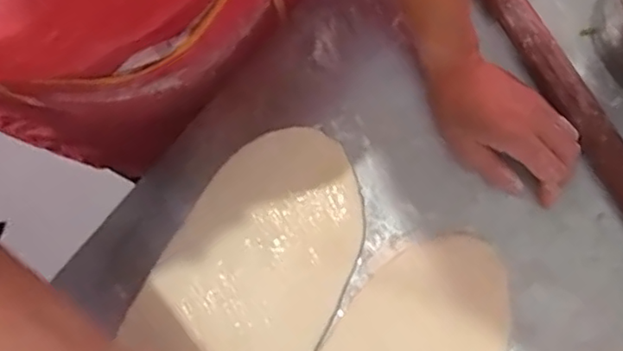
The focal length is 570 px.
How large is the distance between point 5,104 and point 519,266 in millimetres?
462

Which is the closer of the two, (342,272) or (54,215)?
(342,272)

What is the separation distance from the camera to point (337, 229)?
1.549ft

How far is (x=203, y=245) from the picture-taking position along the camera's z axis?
48.7 cm

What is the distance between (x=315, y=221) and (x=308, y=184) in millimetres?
30

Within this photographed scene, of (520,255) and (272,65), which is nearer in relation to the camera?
(520,255)

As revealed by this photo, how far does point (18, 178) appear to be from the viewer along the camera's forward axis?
2.133ft

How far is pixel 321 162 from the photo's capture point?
1.565ft

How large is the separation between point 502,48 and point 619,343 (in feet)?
0.830

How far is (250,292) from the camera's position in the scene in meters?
0.480

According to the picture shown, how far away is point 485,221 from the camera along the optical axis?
1.465 ft

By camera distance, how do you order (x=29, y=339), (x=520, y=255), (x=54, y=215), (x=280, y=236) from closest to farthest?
(x=29, y=339) < (x=520, y=255) < (x=280, y=236) < (x=54, y=215)

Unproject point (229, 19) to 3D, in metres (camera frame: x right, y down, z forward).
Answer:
(-0.063, -0.125, 0.468)

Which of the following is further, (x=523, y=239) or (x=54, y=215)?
(x=54, y=215)

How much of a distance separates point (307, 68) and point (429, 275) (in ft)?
0.647

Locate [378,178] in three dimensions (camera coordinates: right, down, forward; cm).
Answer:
(5.7, 0.2, 47.1)

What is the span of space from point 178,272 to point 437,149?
22.3cm

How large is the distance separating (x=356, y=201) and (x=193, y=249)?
130 millimetres

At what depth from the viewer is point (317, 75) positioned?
1.599ft

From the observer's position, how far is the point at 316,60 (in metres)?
0.489

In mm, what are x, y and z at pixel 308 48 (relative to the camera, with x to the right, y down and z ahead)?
(-1, -109, 492)

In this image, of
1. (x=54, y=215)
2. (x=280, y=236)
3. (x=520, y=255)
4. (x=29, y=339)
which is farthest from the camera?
(x=54, y=215)

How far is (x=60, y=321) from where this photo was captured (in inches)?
15.48
